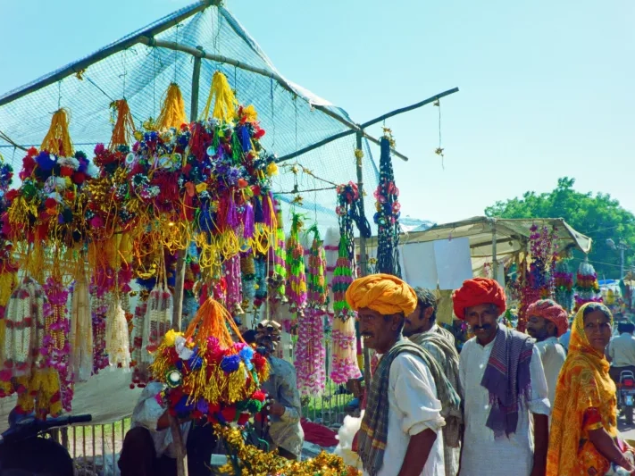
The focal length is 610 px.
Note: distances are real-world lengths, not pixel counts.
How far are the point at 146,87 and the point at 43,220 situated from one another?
5.78 ft

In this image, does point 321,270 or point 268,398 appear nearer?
point 268,398

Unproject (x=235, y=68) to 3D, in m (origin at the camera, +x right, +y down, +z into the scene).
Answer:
(-0.65, -1.34, 4.83)

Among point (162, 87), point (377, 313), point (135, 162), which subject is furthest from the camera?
point (162, 87)

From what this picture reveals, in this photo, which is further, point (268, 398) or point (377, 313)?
point (268, 398)

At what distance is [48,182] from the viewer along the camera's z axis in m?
3.72

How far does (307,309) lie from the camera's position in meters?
7.48

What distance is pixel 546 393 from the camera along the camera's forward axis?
296cm

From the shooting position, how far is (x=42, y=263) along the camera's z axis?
13.2 ft

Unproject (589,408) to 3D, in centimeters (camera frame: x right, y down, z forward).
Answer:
(154, 97, 344)

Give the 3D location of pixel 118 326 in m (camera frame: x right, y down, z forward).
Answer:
(-1.55, 0.69, 4.77)

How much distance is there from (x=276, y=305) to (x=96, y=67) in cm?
359

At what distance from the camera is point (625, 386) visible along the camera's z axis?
371 inches

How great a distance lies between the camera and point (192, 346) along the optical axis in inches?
127

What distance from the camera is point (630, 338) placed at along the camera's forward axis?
9564 mm

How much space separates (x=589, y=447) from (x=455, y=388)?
97 centimetres

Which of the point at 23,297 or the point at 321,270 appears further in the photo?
the point at 321,270

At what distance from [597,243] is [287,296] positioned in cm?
3931

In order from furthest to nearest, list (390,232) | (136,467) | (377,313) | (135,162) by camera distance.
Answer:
(390,232), (136,467), (135,162), (377,313)

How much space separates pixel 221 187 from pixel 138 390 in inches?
159

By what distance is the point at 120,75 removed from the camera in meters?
4.51

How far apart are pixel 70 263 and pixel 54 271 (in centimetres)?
11

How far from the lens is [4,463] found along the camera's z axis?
4871mm
